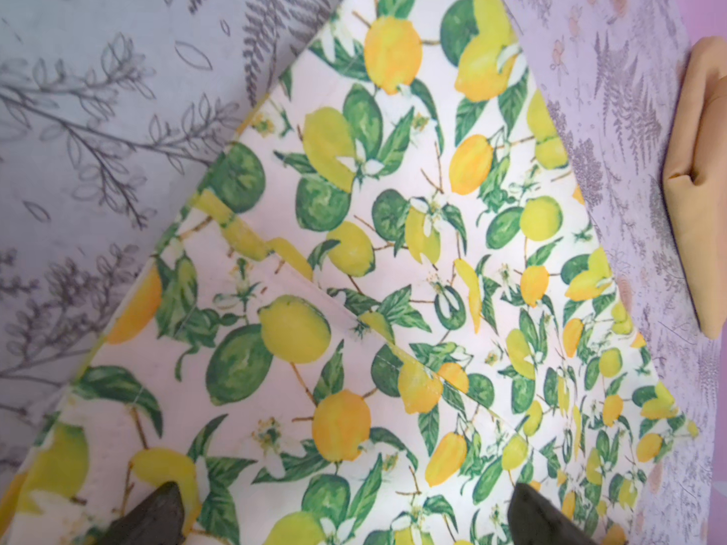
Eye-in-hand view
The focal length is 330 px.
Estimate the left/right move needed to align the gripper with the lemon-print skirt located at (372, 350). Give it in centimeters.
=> 0.9 right
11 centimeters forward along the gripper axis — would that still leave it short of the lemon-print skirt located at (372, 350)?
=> no
